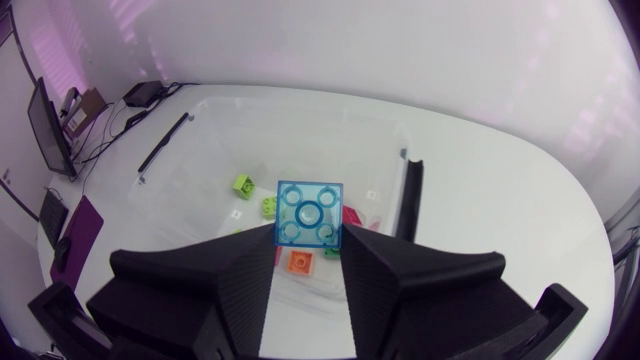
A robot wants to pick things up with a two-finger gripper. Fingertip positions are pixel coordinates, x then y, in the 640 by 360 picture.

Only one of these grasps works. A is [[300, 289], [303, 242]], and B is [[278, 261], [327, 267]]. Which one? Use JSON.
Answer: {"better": "B", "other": "blocked"}

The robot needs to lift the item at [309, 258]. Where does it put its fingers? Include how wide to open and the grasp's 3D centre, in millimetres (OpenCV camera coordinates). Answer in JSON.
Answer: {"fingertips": [[283, 262], [322, 267]], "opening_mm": 57, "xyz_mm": [-12, 138, 304]}

